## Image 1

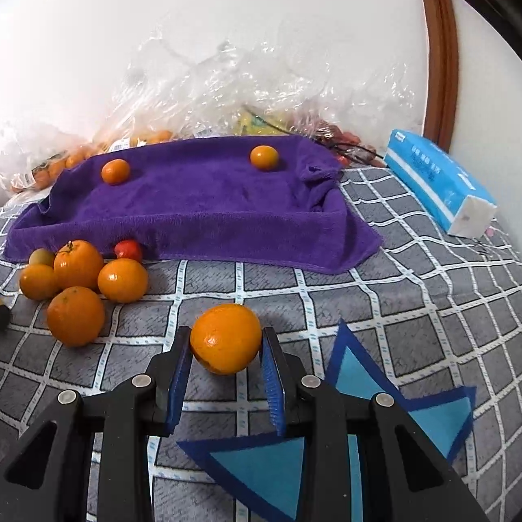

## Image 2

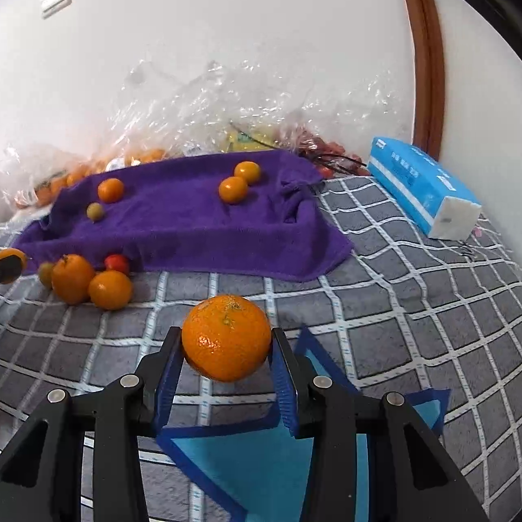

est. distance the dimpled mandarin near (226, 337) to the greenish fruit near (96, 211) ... 27 cm
